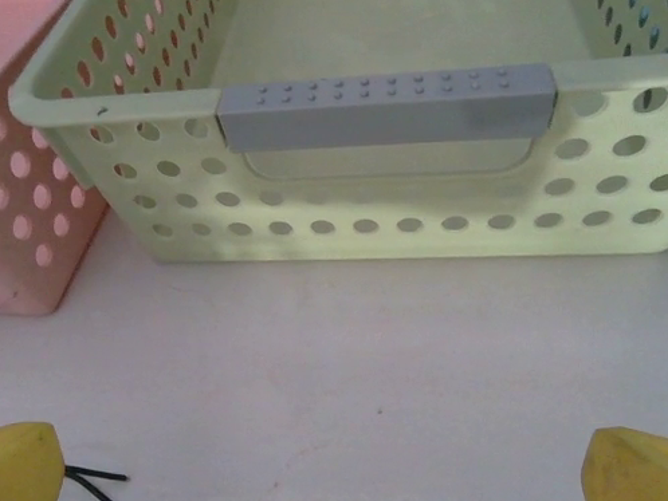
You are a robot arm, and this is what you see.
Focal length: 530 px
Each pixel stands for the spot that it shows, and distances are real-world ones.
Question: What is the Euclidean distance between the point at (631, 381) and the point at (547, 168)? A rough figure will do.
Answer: approximately 3 in

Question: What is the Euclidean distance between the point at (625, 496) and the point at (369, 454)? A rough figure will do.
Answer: approximately 3 in

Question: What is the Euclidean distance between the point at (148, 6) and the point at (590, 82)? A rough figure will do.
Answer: approximately 7 in

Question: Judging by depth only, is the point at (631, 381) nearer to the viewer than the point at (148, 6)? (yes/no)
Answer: yes

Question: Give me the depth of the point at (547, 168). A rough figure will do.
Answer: approximately 6 in

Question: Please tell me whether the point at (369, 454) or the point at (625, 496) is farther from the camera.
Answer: the point at (369, 454)

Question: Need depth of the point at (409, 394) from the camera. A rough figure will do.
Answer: approximately 6 in

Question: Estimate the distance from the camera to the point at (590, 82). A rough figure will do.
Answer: approximately 5 in

